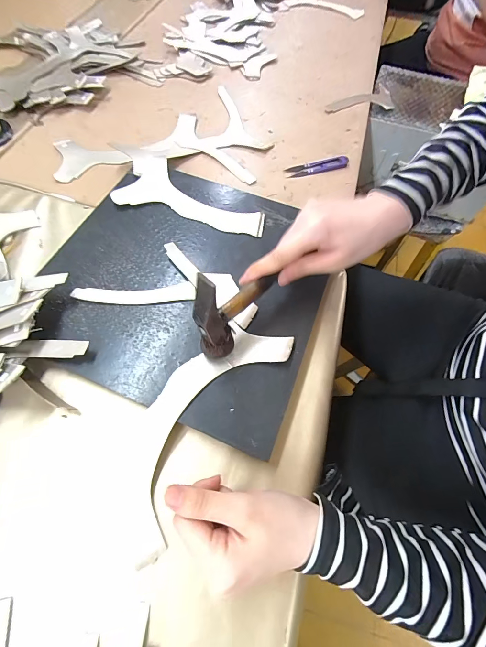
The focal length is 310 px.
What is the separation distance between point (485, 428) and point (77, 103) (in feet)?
2.444

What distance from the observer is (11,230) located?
38.4 cm

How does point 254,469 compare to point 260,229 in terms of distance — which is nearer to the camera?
point 254,469

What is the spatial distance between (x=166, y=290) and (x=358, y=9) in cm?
87.5

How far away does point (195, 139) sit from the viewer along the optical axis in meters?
0.498

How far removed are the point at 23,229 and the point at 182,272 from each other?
22.2 centimetres

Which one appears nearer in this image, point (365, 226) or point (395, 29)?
point (365, 226)

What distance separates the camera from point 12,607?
0.758 ft

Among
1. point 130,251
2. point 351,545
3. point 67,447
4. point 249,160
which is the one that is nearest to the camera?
point 351,545

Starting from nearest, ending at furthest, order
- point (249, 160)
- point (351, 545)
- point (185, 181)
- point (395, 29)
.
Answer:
point (351, 545)
point (185, 181)
point (249, 160)
point (395, 29)

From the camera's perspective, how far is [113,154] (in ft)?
1.533

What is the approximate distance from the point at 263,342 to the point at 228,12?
0.824 m

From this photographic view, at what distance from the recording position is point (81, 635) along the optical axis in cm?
22.6

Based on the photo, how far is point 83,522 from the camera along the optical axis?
0.260 m

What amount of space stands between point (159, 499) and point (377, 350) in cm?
43.7

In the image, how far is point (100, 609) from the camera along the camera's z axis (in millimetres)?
234

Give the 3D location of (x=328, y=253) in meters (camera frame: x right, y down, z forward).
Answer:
(0.079, -0.066, 0.287)

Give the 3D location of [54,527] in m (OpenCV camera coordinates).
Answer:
(-0.157, 0.170, 0.257)

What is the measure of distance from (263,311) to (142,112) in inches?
17.45

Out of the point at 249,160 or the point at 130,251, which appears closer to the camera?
the point at 130,251

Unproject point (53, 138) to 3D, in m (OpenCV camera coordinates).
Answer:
(-0.296, -0.288, 0.481)

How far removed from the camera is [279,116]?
53.5cm

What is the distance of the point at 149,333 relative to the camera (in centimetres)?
31.3
